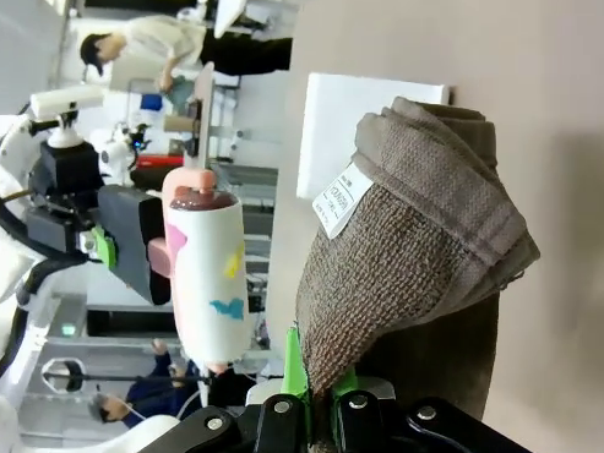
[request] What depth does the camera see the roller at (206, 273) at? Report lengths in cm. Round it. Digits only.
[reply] 26
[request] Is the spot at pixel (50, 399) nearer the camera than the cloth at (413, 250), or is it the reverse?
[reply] cloth at (413, 250)
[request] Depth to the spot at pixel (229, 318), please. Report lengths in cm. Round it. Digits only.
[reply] 27
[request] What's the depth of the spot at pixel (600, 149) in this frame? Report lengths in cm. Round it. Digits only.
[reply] 21
